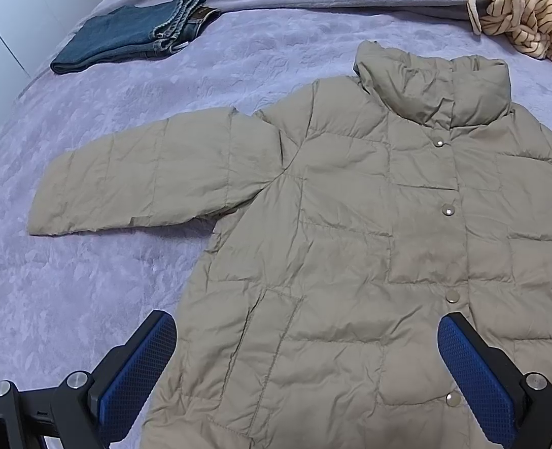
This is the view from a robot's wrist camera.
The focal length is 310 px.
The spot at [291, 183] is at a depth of 353 mm.
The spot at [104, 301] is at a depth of 343 mm.
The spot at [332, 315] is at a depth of 278 mm.
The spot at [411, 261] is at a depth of 292 mm.
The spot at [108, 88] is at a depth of 519 mm.
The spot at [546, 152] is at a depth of 302 mm.
